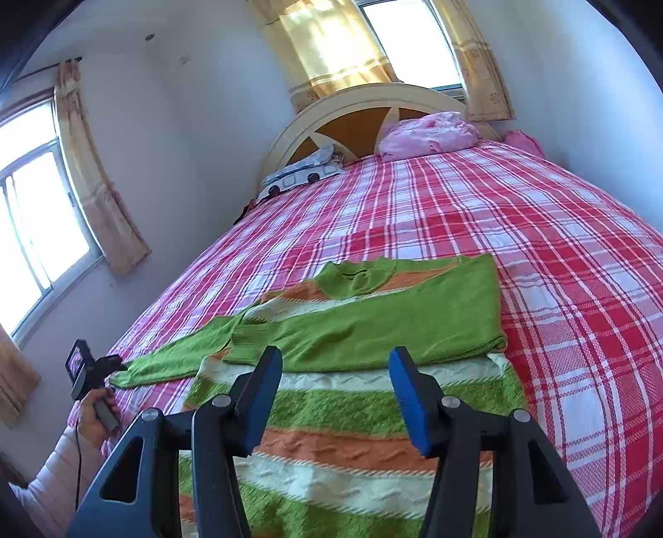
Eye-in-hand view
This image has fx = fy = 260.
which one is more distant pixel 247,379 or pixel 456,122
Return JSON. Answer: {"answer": "pixel 456,122"}
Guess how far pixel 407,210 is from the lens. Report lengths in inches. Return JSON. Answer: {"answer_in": 23}
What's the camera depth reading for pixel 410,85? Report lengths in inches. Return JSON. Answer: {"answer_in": 49}
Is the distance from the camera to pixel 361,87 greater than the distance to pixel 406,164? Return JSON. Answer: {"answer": true}
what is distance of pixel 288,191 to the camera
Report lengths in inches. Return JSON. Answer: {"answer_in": 61}
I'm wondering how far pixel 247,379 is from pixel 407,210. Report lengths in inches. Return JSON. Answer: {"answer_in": 23}
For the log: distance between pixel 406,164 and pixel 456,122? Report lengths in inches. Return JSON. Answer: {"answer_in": 18}
